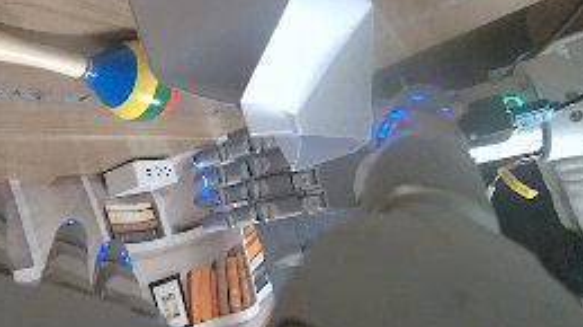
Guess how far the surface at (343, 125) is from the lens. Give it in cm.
24.8
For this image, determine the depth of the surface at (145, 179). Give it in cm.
85.8
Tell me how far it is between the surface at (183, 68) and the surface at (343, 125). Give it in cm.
8.2
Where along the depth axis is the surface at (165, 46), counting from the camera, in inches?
8.0
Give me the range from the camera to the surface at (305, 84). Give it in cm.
22.2
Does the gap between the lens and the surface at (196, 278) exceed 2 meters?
nope
